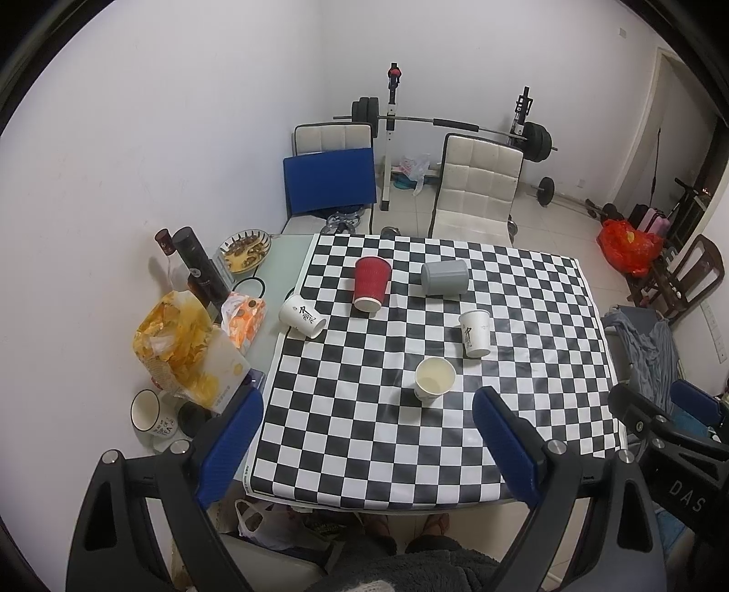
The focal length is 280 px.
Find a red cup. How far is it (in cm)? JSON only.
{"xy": [372, 283], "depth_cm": 65.4}
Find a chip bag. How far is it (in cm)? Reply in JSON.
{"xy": [182, 342], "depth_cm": 36.9}
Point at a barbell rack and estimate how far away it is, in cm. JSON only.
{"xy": [391, 121], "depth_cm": 177.3}
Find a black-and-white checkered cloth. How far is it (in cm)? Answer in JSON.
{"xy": [365, 436], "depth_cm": 52.2}
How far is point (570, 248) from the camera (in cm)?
197.7
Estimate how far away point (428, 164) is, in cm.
220.3
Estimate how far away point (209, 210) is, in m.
0.714
